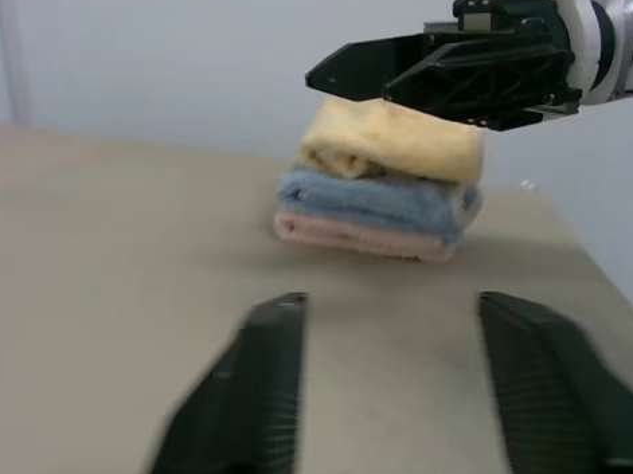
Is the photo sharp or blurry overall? The photo is somewhat blurry overall, with the fingers at the bottom edge especially soft.
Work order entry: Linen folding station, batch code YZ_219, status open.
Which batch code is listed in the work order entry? YZ_219
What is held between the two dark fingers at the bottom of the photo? Nothing is held between them; the space between the fingers is empty.
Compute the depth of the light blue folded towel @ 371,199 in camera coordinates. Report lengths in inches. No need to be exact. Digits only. 15
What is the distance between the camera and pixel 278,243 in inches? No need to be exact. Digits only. 17
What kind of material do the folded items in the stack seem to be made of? They seem to be made of soft, fluffy terry cloth.
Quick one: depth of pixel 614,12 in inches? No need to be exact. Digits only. 10
